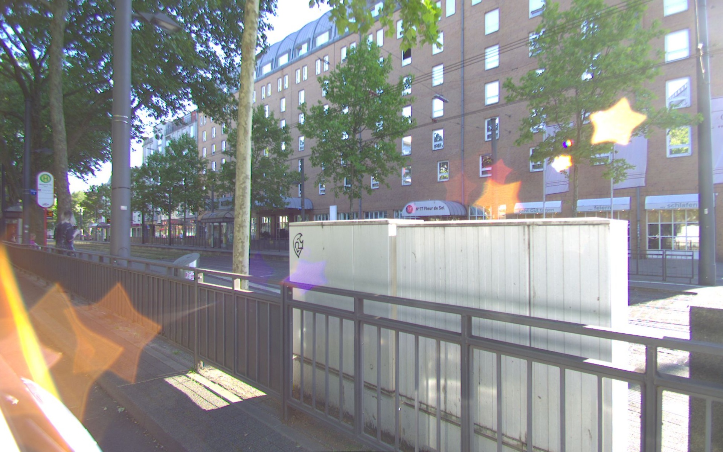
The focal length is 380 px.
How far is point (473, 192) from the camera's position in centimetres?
3035

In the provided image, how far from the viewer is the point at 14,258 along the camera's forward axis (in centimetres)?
1450

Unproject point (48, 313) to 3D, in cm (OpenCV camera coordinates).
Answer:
(-525, 147, 640)

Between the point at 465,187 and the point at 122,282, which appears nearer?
the point at 122,282

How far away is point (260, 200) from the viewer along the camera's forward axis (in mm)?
32364

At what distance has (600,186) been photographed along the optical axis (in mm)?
24346

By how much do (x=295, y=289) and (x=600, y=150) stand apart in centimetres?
992

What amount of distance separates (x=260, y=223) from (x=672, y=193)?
43.9 m

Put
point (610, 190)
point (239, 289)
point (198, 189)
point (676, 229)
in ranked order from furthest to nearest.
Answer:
point (198, 189) → point (610, 190) → point (676, 229) → point (239, 289)

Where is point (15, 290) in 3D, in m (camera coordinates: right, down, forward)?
(-8.17, 1.55, 9.01)

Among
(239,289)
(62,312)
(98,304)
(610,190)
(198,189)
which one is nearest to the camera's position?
(98,304)

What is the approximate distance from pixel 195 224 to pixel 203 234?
9.99 ft

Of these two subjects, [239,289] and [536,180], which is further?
[536,180]

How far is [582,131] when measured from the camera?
541 inches

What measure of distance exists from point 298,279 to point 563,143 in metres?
9.99

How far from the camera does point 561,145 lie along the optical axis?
1260cm

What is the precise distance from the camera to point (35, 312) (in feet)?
21.5

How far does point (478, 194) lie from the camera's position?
98.4 ft

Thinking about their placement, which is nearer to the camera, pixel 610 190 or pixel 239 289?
pixel 239 289

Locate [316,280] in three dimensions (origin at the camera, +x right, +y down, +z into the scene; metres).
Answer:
(-1.36, 1.89, 13.09)

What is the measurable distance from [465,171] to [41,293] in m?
28.1

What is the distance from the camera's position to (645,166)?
1898 cm

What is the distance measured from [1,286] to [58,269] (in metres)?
3.33
